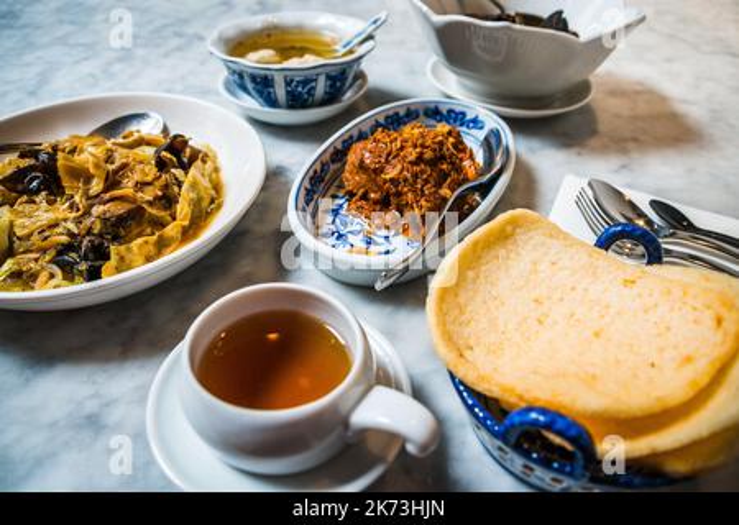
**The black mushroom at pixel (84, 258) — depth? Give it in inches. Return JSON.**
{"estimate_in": 21.6}

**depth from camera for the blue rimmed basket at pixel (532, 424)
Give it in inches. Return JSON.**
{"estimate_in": 15.3}

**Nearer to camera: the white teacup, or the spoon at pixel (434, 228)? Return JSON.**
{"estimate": "white teacup"}

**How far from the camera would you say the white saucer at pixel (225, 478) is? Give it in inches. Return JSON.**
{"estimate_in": 16.7}

